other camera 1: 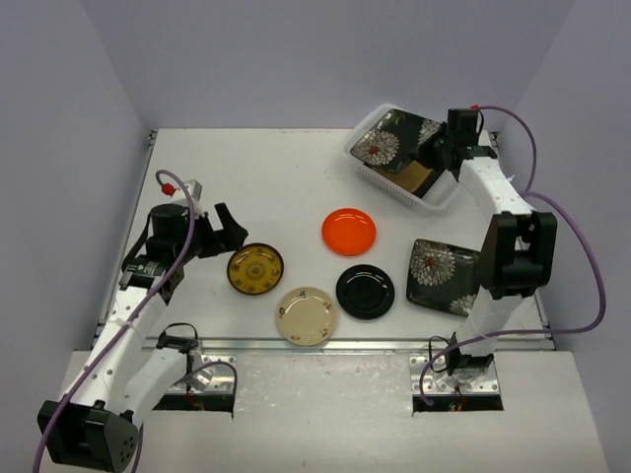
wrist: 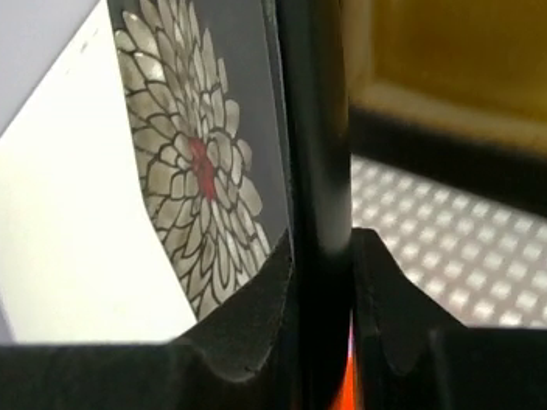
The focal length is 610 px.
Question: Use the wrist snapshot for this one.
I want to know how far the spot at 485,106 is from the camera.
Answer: The depth is 0.273 m.

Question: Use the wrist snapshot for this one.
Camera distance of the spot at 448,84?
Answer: Its depth is about 0.285 m.

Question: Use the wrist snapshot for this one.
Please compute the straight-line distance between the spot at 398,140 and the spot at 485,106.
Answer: It comes to 0.054 m.

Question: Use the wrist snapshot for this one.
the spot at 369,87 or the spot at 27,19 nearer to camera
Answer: The closer one is the spot at 369,87.

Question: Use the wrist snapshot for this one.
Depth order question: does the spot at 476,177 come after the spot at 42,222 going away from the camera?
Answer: No.

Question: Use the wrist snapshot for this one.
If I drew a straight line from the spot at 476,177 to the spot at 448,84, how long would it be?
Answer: approx 0.047 m

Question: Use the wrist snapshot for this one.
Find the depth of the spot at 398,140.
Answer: The depth is 0.315 m.

